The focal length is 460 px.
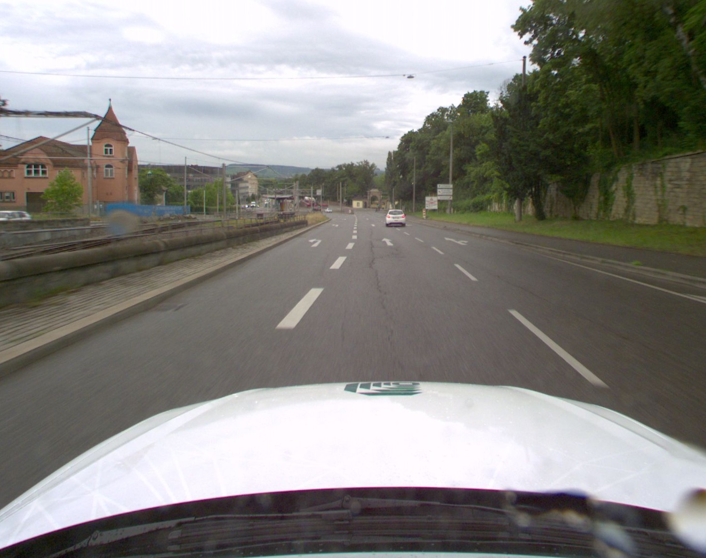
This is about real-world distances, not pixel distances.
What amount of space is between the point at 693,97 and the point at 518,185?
1788 cm

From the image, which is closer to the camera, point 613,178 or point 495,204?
point 613,178

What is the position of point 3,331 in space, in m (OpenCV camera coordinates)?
(-3.96, 0.55, 5.62)

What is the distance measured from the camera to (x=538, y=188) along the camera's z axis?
2916 centimetres

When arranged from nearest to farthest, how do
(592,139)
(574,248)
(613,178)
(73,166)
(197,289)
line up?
(197,289) → (574,248) → (613,178) → (592,139) → (73,166)

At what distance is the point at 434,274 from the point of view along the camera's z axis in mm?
10455

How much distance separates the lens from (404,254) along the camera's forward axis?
15082 mm

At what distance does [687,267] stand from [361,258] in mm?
8170

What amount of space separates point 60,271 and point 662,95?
47.7 ft

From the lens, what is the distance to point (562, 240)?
17327 millimetres

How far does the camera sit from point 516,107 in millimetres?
28730

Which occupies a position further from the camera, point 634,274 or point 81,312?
point 634,274

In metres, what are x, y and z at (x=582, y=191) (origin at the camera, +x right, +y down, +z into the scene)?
(14.20, -5.29, 27.17)

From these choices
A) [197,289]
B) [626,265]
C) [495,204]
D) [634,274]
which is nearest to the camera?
[197,289]

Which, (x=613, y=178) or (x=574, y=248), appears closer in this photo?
(x=574, y=248)

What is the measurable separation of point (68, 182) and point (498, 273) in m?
60.0

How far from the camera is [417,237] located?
2285cm

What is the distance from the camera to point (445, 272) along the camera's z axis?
34.9 feet

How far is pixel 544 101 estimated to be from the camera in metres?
23.6

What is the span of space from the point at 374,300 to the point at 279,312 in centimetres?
161

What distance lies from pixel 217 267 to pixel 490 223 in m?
23.4

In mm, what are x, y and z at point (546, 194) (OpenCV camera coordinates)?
(14250, -6099, 32518)

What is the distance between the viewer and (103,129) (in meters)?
78.0
